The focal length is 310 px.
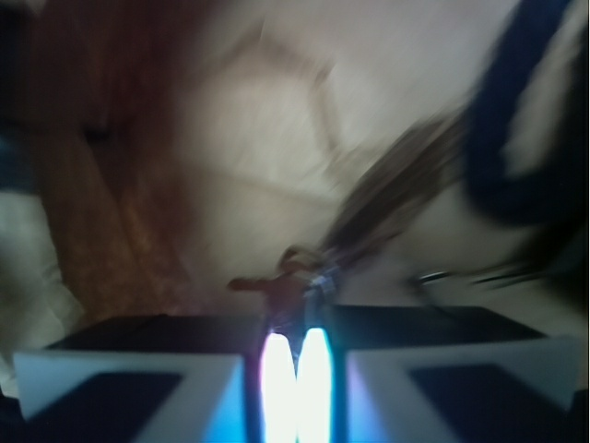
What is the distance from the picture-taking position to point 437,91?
0.317 ft

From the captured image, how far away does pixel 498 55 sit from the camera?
90 mm

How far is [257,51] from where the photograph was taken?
0.107 metres

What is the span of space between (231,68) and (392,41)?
0.056 m

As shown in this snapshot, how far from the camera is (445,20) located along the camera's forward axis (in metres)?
0.090

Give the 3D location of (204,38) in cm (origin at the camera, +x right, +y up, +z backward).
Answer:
(-2.7, 6.7, -10.5)

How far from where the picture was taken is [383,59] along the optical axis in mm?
98

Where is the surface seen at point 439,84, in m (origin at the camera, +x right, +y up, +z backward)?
(0.052, 0.046, -0.096)

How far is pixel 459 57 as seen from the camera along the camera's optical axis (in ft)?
0.303

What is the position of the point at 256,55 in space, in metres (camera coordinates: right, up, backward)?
(-0.009, 0.061, -0.108)

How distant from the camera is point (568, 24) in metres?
0.083

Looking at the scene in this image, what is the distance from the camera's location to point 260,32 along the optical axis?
0.343 feet

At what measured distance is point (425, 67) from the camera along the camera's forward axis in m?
0.096
